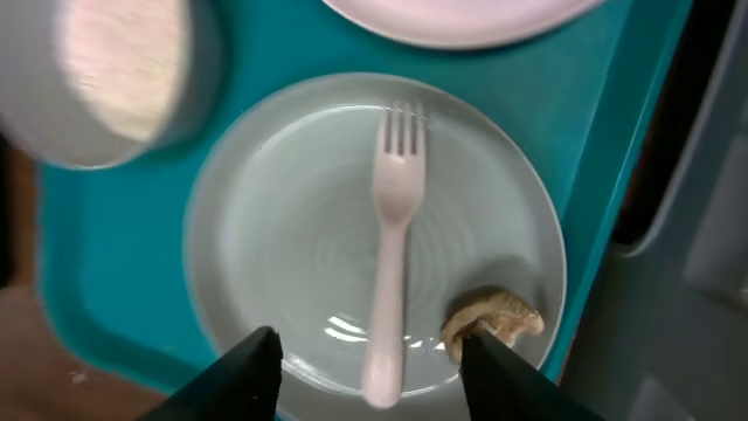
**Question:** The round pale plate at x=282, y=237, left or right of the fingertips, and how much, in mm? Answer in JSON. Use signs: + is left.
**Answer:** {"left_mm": 49}

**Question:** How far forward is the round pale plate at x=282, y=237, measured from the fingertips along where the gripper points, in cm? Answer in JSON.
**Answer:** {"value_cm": 11.1}

